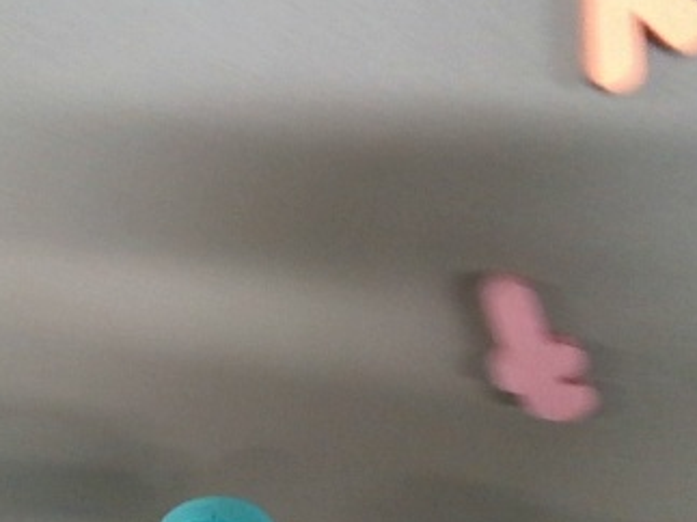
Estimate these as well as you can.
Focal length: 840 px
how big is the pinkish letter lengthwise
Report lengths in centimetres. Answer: 3.4 cm
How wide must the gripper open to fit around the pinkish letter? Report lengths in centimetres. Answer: 1.7 cm
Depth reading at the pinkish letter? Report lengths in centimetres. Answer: 17.2 cm
